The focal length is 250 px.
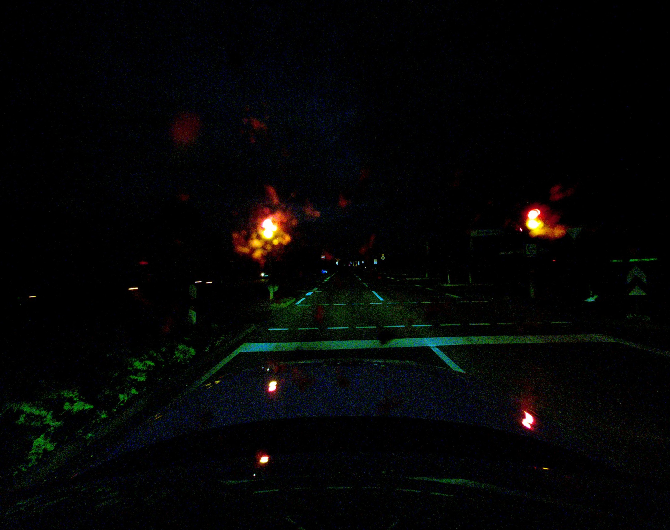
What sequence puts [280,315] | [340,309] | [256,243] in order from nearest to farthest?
[280,315] < [340,309] < [256,243]

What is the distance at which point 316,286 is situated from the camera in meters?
18.5

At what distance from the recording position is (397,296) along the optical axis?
466 inches

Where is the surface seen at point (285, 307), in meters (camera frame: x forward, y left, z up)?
(9.36, 2.03, -1.60)

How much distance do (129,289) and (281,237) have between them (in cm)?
751

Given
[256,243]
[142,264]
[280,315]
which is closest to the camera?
[280,315]

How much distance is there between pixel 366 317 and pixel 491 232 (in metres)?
14.8

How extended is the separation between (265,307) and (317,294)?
4.63 metres

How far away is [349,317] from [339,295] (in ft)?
16.9

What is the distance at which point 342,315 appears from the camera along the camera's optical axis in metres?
7.53

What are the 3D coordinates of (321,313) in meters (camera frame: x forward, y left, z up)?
(8.02, 0.57, -1.56)

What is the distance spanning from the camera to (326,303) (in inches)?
393

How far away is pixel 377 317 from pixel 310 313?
2.19 meters

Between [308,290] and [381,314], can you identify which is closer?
[381,314]

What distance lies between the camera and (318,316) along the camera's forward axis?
7.54 meters

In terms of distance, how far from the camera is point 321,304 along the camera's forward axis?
32.1 feet

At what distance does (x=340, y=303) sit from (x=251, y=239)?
2901 centimetres

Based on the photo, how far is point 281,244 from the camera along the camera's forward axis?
11037mm

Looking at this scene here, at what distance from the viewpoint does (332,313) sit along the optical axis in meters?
7.95

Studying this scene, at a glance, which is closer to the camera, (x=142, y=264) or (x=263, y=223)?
(x=263, y=223)

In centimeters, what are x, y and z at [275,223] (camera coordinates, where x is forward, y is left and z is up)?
(1097, 279, 172)

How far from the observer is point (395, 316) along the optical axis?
7287 millimetres

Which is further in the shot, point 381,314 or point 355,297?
point 355,297
